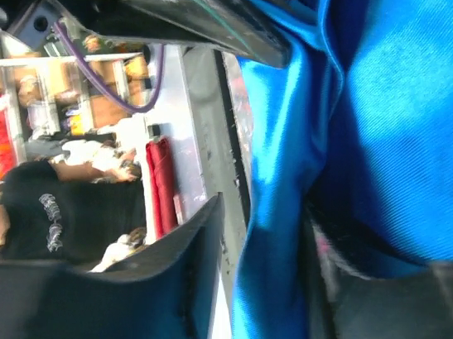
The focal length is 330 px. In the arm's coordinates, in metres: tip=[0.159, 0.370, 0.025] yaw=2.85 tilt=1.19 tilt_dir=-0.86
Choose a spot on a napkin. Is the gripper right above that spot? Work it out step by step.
Napkin: pixel (431, 125)
Where the gripper would land: (296, 195)
Offset right in the image ~ 0.067 m
Offset up in the image ~ 0.050 m
Image right, in the arm's axes = (cos(yaw), sin(yaw)) = (cos(2.85), sin(2.85)) = (-0.958, 0.287)
Image up, in the arm's axes = (-sin(yaw), cos(yaw)) = (-0.287, -0.958)
Move = offset right * image right + offset up * image up = 0.067 * (-0.958, 0.287) + 0.050 * (-0.287, -0.958) = (-0.079, -0.029) m
New position = tip + move = (0.159, 0.370) + (-0.079, -0.029) = (0.080, 0.341) m
Length of the move = sqrt((-0.079)**2 + (-0.029)**2) = 0.084 m
Lined up (within 0.02 m)? 0.084 >= 0.02, so no
